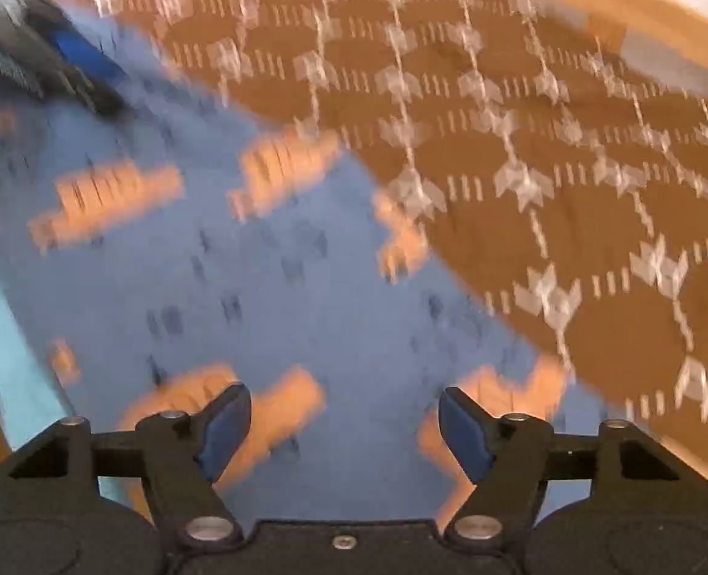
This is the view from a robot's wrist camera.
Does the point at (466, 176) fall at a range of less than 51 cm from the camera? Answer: Yep
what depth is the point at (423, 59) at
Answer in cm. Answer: 37.9 cm
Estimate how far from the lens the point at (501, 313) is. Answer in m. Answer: 0.225 m
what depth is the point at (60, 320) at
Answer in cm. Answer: 18.2 cm
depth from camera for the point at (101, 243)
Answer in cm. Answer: 22.1 cm
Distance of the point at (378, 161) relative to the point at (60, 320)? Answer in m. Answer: 0.211 m
